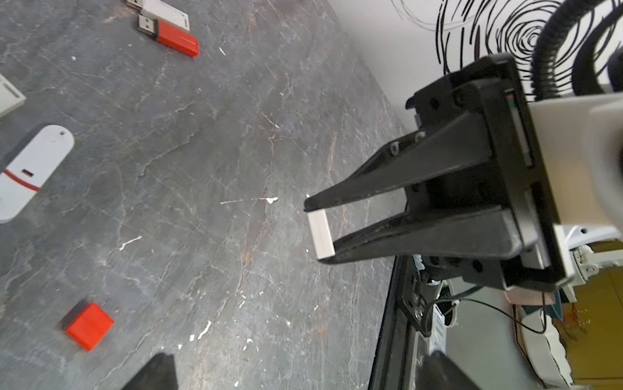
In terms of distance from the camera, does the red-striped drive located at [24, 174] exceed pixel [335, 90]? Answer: Nope
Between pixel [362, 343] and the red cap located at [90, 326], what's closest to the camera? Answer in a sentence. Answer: The red cap located at [90, 326] is nearer the lens.
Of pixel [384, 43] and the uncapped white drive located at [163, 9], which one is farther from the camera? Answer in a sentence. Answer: I think pixel [384, 43].
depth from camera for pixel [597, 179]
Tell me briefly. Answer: Approximately 100mm.
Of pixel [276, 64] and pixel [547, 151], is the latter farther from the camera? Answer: Nope
